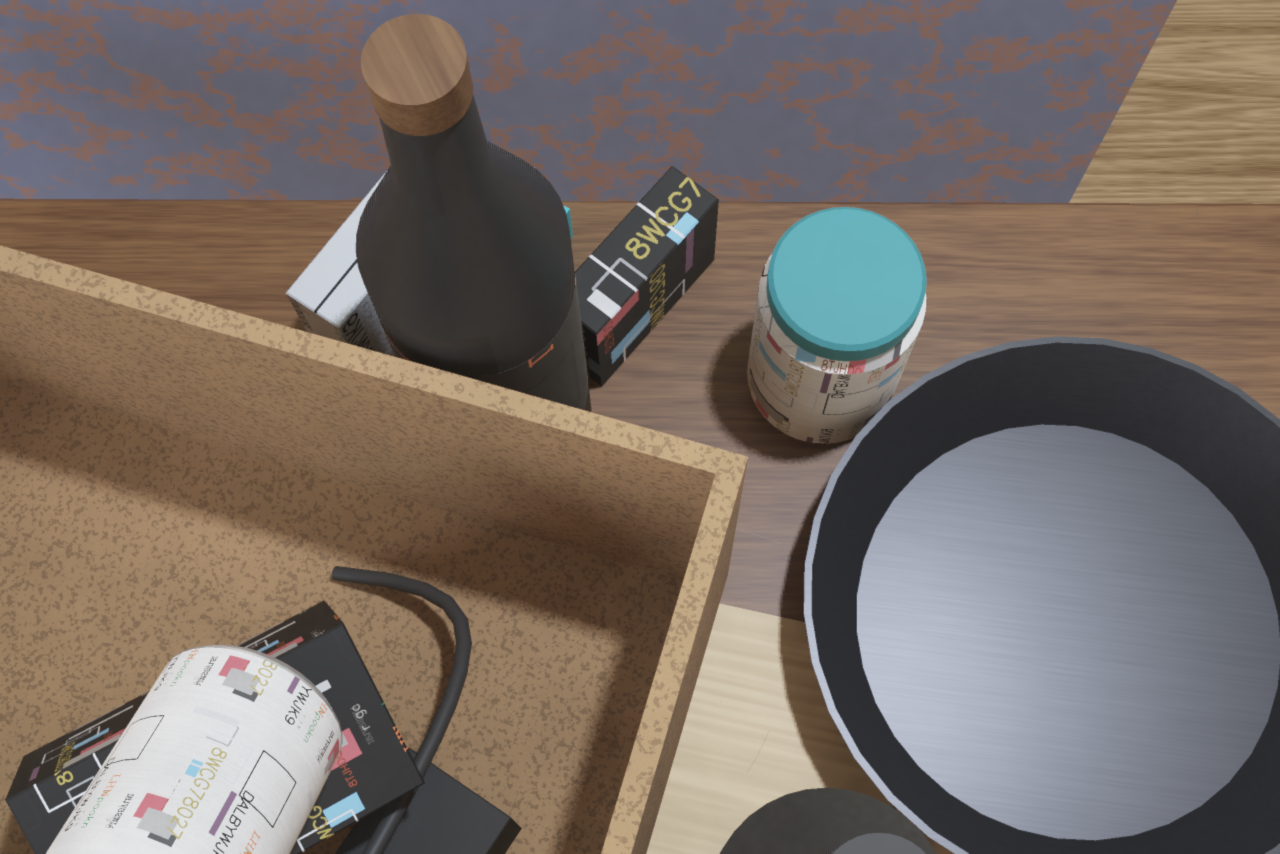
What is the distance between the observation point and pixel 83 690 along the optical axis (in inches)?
26.71

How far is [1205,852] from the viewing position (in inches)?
24.59

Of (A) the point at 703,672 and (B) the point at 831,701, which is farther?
(A) the point at 703,672

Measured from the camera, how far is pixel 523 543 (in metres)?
0.698

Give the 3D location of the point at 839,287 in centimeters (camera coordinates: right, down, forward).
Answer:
(8.0, -5.6, 61.7)

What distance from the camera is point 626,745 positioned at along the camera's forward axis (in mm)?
668

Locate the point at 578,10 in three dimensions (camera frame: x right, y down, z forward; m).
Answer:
(-0.044, -0.300, 1.113)

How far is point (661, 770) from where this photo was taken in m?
0.554

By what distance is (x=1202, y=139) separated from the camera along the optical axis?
1.564 metres

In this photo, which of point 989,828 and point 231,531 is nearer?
point 989,828

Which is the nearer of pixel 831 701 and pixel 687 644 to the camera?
pixel 687 644

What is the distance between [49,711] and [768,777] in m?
0.315

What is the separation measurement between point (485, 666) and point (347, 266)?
18.5 cm

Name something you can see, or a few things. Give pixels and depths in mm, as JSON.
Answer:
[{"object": "box", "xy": [644, 269], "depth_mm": 676}, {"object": "bottle", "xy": [464, 229], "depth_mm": 499}]

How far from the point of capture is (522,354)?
0.562 metres

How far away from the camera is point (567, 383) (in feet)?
2.047

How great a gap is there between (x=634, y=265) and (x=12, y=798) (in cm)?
32.6

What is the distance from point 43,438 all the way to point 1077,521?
0.477 m
